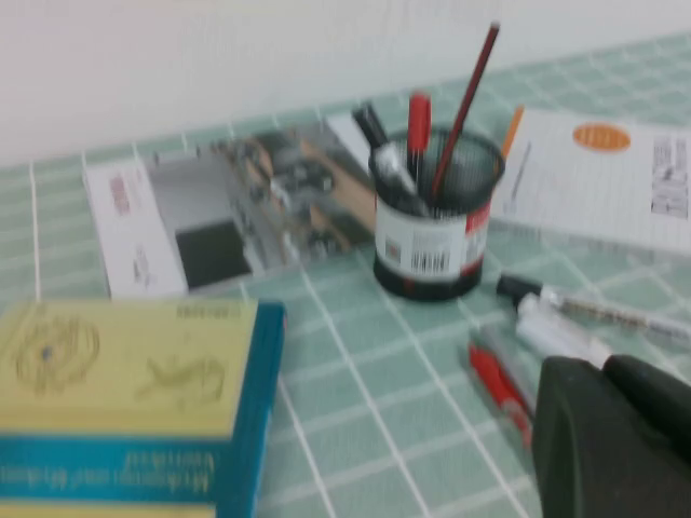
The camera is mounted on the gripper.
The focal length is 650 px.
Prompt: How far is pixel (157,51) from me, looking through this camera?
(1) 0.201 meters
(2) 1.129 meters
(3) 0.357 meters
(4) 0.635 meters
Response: 4

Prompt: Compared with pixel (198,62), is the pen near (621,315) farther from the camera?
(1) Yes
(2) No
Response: 2

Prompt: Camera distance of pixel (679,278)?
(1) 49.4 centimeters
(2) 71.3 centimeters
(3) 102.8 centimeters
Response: 1

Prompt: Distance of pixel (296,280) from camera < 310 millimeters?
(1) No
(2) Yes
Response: 1

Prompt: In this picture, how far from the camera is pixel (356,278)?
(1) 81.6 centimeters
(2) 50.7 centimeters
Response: 2

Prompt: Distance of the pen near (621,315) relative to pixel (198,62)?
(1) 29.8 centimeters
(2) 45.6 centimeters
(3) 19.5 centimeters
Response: 2

